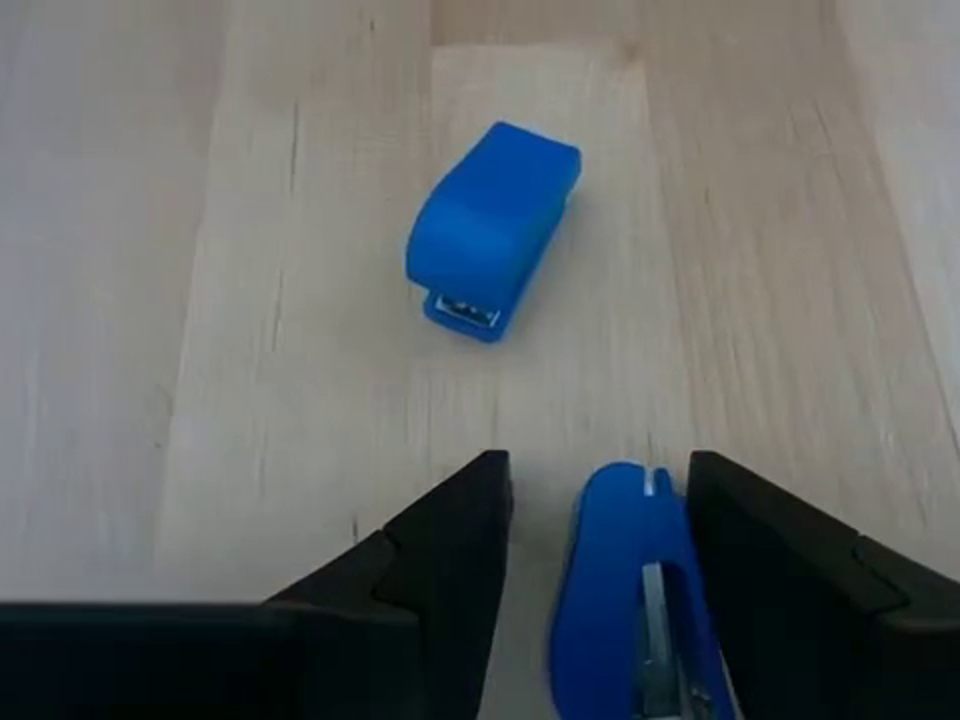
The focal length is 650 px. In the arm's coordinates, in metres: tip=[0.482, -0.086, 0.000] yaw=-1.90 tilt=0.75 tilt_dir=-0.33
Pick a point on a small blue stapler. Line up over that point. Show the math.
Small blue stapler: pixel (493, 211)
Spot straight below the gripper: (595, 479)
Gap right in the image ≈ -0.017 m
Gap up in the image ≈ 0.038 m
Image right, in the arm's axes = (cos(yaw), sin(yaw)) = (cos(-1.90), sin(-1.90)) = (-0.323, -0.946)
Image up, in the arm's axes = (-sin(yaw), cos(yaw)) = (0.946, -0.323)
Move = gap right × image right + gap up × image up = -0.017 × (-0.323, -0.946) + 0.038 × (0.946, -0.323) = (0.041, 0.004) m
Goal = tip + move = (0.482, -0.086) + (0.041, 0.004) = (0.523, -0.082) m
Length of the move = √(0.041² + 0.004²) = 0.041 m
Lined up before the move (within 0.02 m)? 0.041 ≥ 0.02, so no
